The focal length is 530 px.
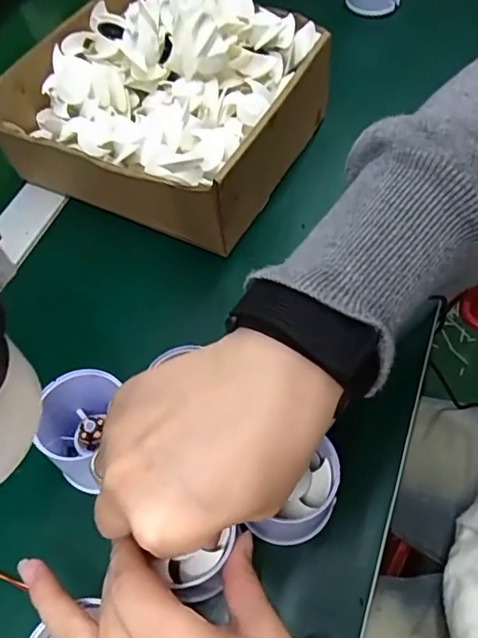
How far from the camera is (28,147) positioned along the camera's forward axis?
1.286 ft

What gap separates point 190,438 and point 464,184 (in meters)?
0.144

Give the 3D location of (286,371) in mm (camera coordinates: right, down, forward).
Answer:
(16, 18, 185)

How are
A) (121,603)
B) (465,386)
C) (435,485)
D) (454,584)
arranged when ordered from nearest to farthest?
(121,603)
(454,584)
(435,485)
(465,386)

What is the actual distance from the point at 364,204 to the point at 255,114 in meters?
0.219

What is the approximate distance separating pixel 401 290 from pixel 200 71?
28.8 cm

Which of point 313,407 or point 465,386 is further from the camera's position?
point 465,386

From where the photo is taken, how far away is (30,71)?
0.427m

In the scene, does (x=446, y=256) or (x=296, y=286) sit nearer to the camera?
(x=296, y=286)

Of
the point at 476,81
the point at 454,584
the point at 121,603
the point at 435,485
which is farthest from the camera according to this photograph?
the point at 435,485

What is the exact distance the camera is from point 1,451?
0.486 feet

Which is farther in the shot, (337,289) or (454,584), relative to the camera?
(454,584)

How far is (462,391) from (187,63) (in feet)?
3.187

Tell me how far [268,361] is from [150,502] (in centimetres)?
6.2

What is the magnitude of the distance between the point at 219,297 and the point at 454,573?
0.278m

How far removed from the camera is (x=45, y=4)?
142.3cm

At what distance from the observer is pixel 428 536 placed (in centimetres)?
50.7

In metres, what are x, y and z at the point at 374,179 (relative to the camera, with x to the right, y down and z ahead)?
(0.057, -0.058, 0.225)

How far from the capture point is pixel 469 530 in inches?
16.09

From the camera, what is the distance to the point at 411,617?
1.415 ft

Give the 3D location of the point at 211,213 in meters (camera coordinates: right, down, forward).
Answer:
(-0.018, -0.070, 0.361)

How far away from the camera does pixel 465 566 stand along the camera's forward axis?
1.273ft

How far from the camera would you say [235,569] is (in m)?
0.232
